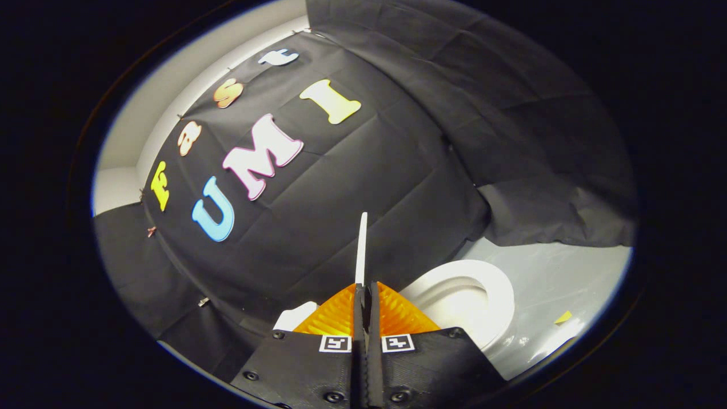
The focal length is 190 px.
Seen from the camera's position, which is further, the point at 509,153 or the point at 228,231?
the point at 228,231

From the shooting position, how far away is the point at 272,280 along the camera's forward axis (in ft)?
2.458

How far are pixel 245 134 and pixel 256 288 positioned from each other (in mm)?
857

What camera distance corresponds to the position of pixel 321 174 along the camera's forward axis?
0.712 meters

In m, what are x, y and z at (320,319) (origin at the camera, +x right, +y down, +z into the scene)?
(-0.025, 0.075, 0.086)

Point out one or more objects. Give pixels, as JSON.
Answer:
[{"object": "toilet lid", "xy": [360, 247]}, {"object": "open bowl", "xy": [463, 298]}, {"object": "seat", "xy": [500, 291]}, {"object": "floor", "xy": [569, 279]}]

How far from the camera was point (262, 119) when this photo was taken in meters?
0.689

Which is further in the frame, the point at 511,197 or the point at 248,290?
the point at 248,290

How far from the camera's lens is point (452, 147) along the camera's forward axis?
0.806 metres

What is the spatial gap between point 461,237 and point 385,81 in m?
0.964

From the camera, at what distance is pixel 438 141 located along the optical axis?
30.70 inches

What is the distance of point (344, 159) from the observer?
0.717 meters

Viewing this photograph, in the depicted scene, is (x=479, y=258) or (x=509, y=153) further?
(x=479, y=258)

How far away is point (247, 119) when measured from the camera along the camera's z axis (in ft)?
2.269

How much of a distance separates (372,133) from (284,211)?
0.509 meters

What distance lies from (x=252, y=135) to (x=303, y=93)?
0.323 metres

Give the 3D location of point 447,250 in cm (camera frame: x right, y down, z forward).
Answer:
(40.9, 25.5, 82.1)

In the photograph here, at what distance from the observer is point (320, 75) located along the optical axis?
70.4 centimetres
